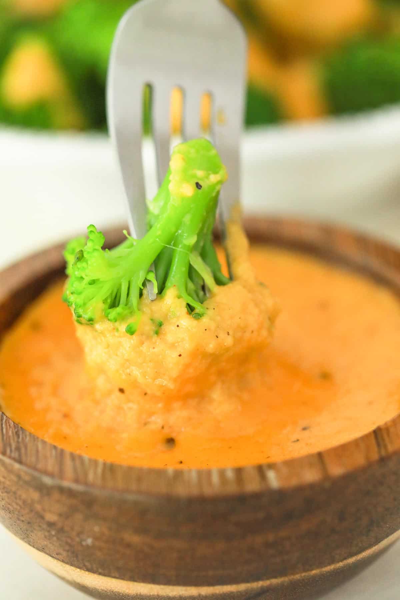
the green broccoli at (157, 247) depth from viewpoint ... 0.204 m
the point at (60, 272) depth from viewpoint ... 0.244 m
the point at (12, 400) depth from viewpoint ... 0.211 m
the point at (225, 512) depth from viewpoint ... 0.177 m
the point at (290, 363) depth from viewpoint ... 0.225 m
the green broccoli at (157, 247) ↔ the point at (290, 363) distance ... 0.039 m
